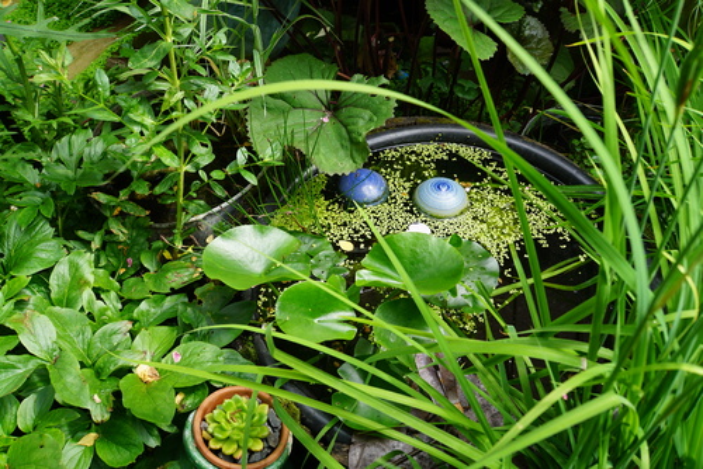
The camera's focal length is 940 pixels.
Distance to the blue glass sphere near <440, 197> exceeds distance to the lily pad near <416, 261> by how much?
28 centimeters
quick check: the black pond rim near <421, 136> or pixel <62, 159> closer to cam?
pixel <62, 159>
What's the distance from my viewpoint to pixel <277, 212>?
139 centimeters
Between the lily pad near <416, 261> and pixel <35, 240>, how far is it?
50 centimeters
